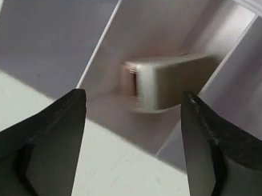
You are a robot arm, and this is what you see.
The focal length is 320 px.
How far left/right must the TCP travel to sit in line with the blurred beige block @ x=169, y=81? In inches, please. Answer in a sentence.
Measured sideways from the fingers, the position of the blurred beige block @ x=169, y=81 is 0.7 in to the right.
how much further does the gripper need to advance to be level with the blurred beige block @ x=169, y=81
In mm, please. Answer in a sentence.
The fingertips would draw level with the blurred beige block @ x=169, y=81 after a forward move of 14 mm.
